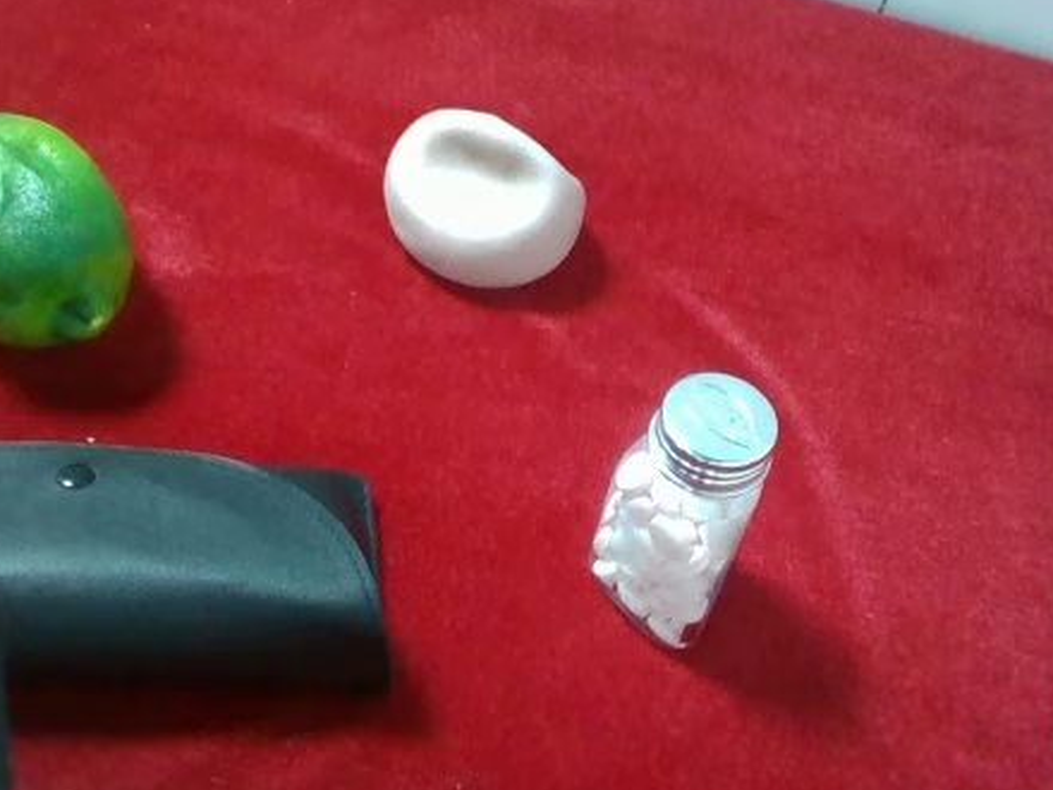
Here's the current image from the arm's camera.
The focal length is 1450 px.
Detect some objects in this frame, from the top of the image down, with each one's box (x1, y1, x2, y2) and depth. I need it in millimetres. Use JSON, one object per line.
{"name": "white stone", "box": [383, 108, 586, 287], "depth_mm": 502}
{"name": "small glass jar", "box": [591, 373, 778, 649], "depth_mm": 387}
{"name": "white stone", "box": [615, 450, 656, 496], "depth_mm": 398}
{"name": "white stone", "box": [646, 515, 699, 563], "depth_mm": 394}
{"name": "white stone", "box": [608, 527, 661, 575], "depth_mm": 412}
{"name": "white stone", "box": [663, 589, 708, 622], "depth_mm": 412}

